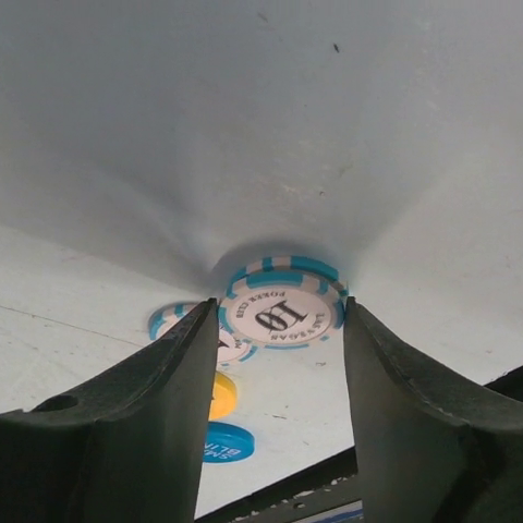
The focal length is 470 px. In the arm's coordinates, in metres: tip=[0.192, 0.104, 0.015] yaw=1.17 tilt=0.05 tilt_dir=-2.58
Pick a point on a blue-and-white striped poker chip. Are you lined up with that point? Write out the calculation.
Blue-and-white striped poker chip: at (282, 307)
Spot straight below the gripper: (279, 315)
Gap right in the image ≈ 0.000 m
Gap up in the image ≈ 0.007 m
Image right, in the arm's axes = (cos(yaw), sin(yaw)) = (cos(1.17), sin(1.17)) = (0.390, 0.921)
Image up, in the arm's axes = (-sin(yaw), cos(yaw)) = (-0.921, 0.390)
Move = gap right × image right + gap up × image up = 0.000 × (0.390, 0.921) + 0.007 × (-0.921, 0.390) = (-0.006, 0.003) m
New position = tip + move = (0.192, 0.104) + (-0.006, 0.003) = (0.186, 0.107) m
Length of the move = √((-0.006)² + 0.003²) = 0.007 m
Lined up (within 0.02 m)? 0.007 < 0.02, so yes
